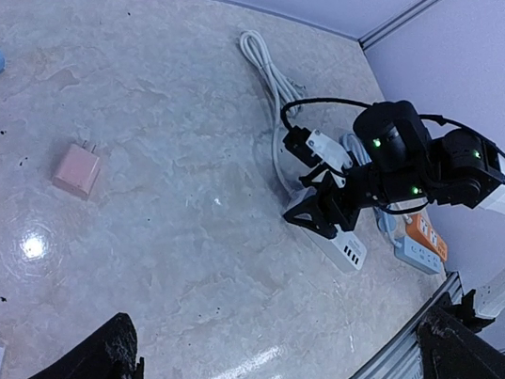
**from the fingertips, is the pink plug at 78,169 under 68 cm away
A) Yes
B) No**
A

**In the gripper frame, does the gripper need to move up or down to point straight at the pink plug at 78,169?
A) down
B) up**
A

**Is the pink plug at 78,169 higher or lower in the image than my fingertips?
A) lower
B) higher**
B

